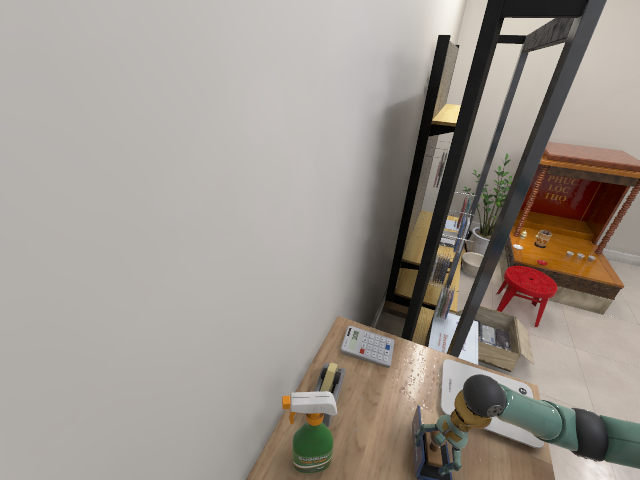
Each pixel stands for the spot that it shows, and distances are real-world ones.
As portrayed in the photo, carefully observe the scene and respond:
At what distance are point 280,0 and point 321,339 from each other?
0.796 m

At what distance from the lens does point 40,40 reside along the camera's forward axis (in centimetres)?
17.0

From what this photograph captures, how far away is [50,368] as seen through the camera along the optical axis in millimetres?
218

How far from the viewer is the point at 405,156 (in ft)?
5.108

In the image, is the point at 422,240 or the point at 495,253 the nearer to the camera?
the point at 495,253

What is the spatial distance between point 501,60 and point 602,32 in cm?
67.8

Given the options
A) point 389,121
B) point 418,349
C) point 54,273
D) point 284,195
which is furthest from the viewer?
point 389,121

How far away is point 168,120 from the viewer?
25.6 cm

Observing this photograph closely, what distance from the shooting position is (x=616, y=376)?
187.9cm

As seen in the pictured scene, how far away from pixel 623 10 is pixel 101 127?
358.9 cm

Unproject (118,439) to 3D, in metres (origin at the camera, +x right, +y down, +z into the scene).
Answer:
(-0.191, 0.189, 0.291)

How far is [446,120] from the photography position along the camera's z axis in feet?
5.458

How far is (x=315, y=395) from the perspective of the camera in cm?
53.7

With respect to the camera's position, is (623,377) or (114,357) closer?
(114,357)

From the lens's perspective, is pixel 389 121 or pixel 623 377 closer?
pixel 389 121

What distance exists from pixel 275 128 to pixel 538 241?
2922 millimetres

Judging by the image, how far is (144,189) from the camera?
9.88 inches

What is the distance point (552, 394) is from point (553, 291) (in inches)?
26.88

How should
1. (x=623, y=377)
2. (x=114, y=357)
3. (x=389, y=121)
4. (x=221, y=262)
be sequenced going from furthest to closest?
(x=623, y=377) > (x=389, y=121) > (x=221, y=262) > (x=114, y=357)

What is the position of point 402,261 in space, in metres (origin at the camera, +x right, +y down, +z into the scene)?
(0.575, 0.150, 2.132)

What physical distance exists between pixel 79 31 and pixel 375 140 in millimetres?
808

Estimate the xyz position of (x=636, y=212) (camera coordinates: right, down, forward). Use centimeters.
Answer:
(289.8, -25.2, 280.2)

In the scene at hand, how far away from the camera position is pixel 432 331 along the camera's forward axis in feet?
5.423
